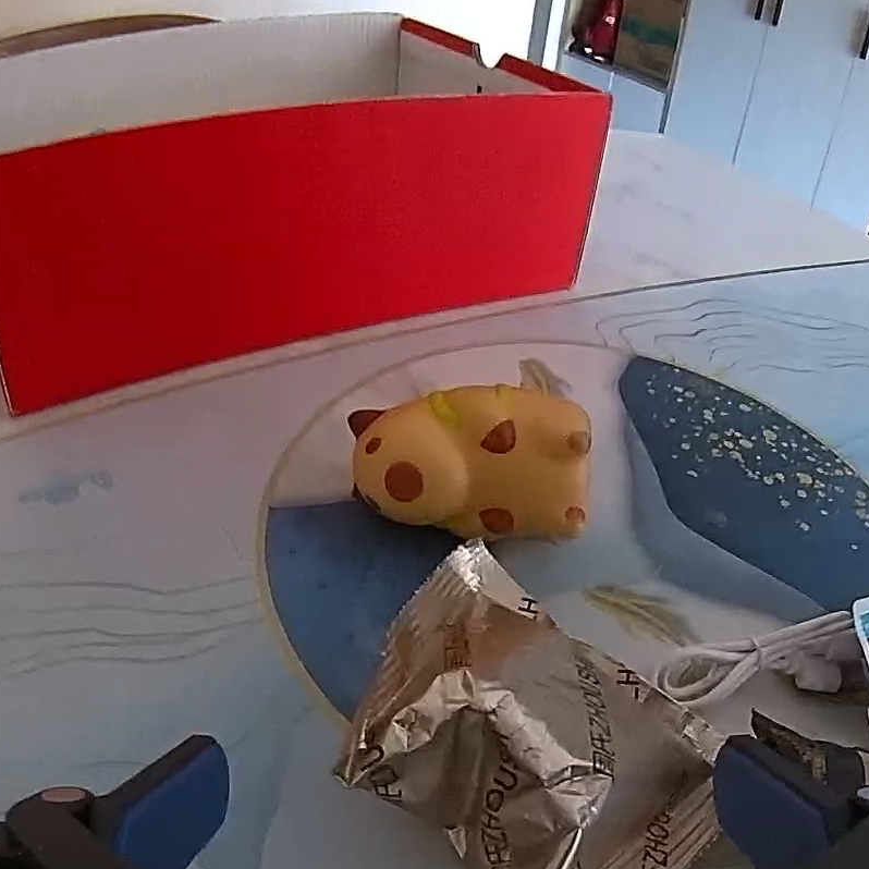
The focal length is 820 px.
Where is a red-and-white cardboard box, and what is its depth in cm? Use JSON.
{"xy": [186, 195], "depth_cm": 26.2}
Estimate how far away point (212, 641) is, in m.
0.225
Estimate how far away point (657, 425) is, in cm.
33.0
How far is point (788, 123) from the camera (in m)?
2.067
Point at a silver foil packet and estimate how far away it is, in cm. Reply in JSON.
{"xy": [562, 775], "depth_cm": 16.1}
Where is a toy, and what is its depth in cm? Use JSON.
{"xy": [477, 461], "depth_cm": 23.9}
